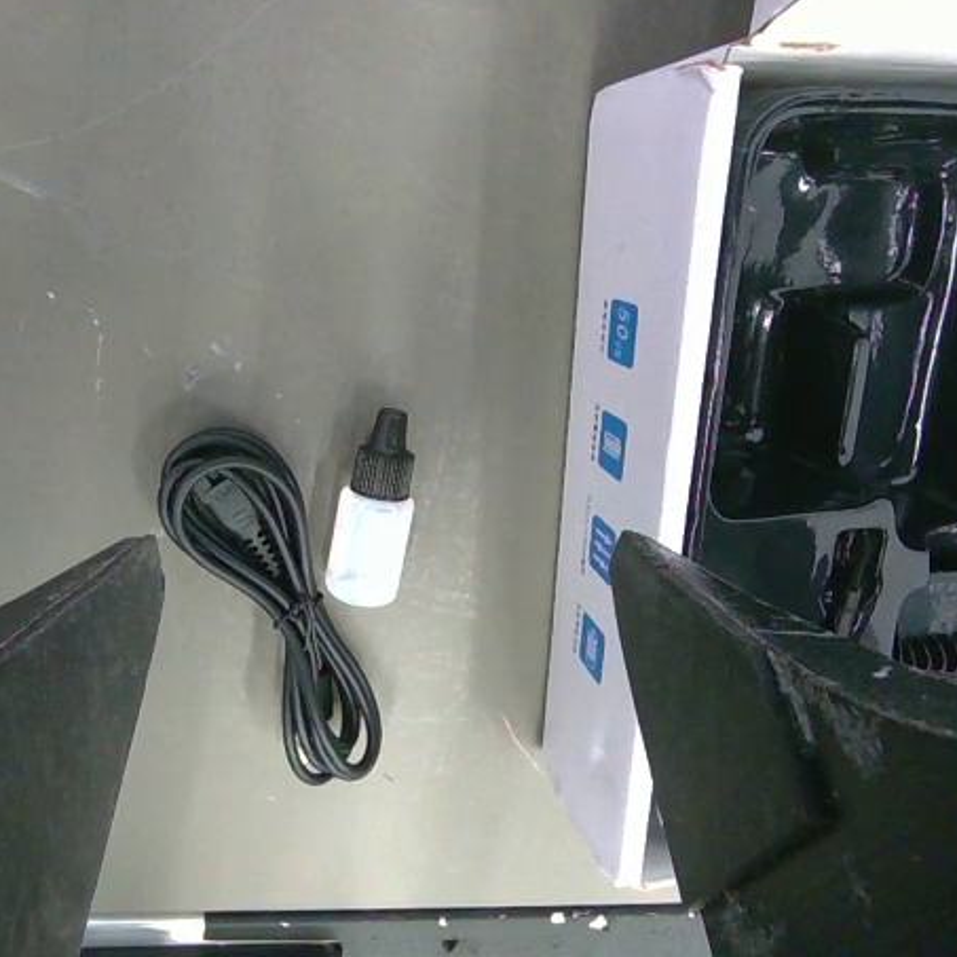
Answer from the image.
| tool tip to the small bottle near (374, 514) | 7 centimeters |
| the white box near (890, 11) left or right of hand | Right |
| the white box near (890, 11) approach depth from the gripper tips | 8 centimeters |
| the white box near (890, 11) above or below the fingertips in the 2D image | Above |
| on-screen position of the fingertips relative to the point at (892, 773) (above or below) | Above |
